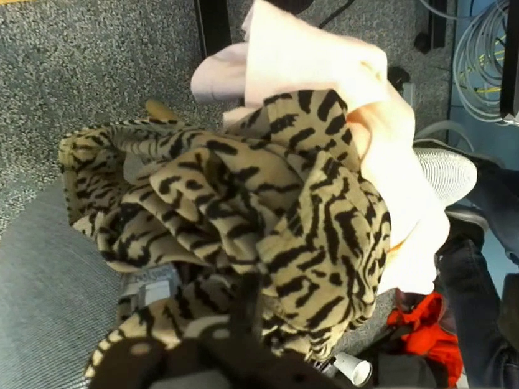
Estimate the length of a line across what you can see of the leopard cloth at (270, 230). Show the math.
True span ~ 12.0 cm
Opposite edges: (101, 252), (388, 215)
Span in the image = sqrt((388 - 101)**2 + (252 - 215)**2) = 289 px
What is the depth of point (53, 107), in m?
0.841
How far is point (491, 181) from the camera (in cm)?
91.3
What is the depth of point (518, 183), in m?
0.865
